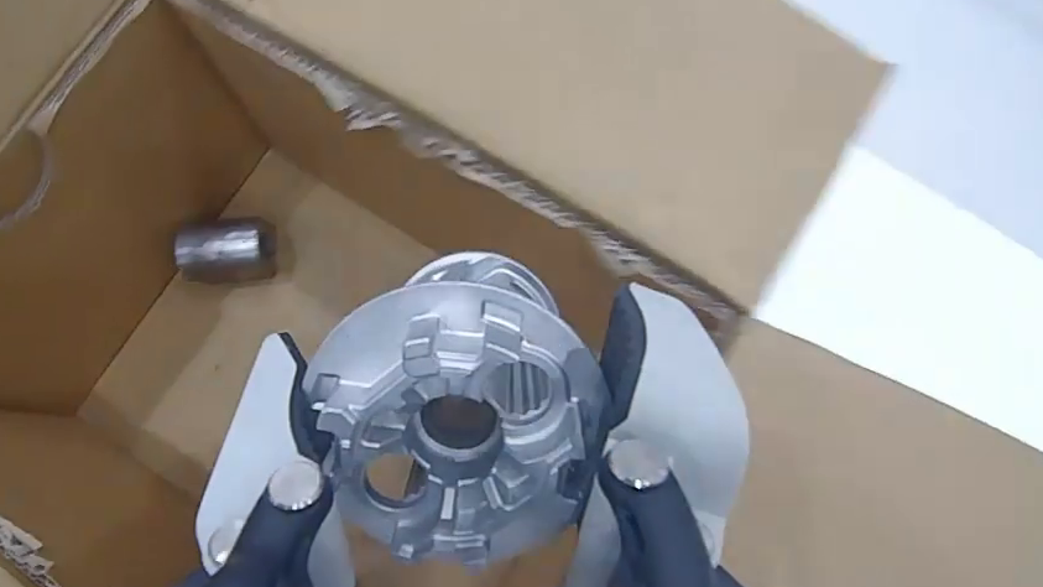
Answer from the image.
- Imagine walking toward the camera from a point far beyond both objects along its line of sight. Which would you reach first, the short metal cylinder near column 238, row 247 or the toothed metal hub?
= the short metal cylinder
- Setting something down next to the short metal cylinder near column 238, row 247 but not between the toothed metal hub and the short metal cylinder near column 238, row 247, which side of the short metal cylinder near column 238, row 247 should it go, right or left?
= left
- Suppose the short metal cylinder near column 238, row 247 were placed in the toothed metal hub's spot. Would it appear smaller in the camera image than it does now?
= no
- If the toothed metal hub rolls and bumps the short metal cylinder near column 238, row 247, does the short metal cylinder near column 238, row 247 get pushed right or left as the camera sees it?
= left
